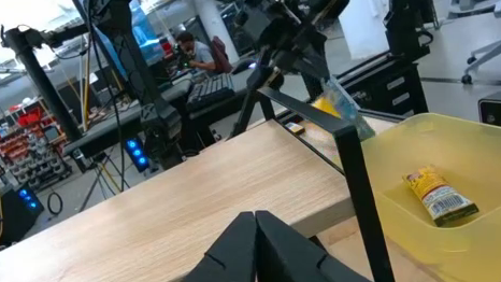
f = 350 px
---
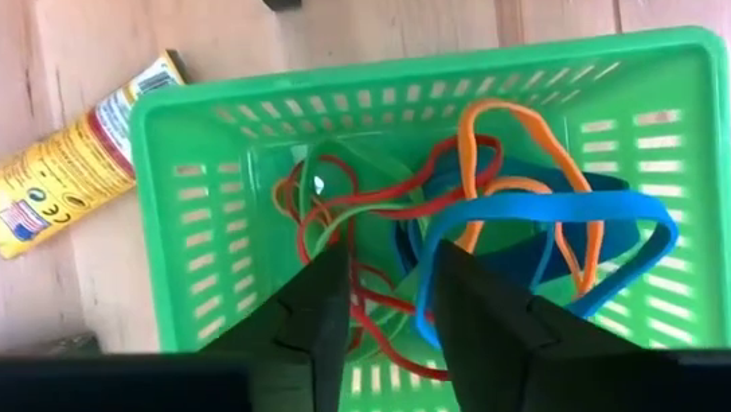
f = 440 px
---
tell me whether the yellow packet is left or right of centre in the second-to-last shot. right
